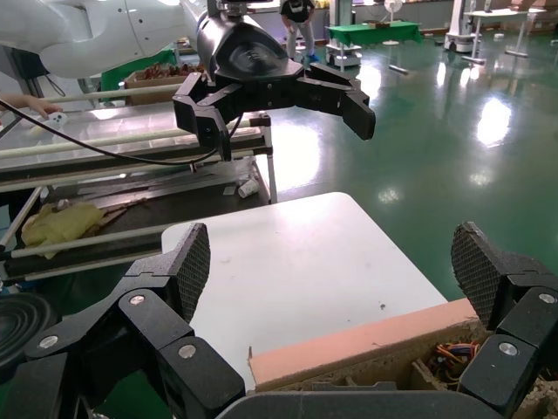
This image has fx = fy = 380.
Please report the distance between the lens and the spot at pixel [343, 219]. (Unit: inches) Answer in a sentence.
From the viewpoint of this photo, the spot at pixel [343, 219] is 42.8 inches away.

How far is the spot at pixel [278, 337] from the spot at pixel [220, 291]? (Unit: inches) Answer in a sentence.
The distance separating the spot at pixel [278, 337] and the spot at pixel [220, 291] is roughly 7.4 inches.

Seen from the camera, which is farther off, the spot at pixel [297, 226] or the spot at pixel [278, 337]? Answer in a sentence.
Of the spot at pixel [297, 226] and the spot at pixel [278, 337], the more distant from the viewpoint is the spot at pixel [297, 226].

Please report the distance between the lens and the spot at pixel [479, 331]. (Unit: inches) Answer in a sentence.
The distance between the lens and the spot at pixel [479, 331] is 16.2 inches.

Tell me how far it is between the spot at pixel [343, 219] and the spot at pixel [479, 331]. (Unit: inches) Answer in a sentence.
The distance of the spot at pixel [343, 219] from the spot at pixel [479, 331] is about 27.0 inches.

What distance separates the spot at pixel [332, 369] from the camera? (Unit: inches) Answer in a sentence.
The spot at pixel [332, 369] sits 15.4 inches from the camera.

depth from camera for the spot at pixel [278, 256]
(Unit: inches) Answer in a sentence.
The depth of the spot at pixel [278, 256] is 37.9 inches.

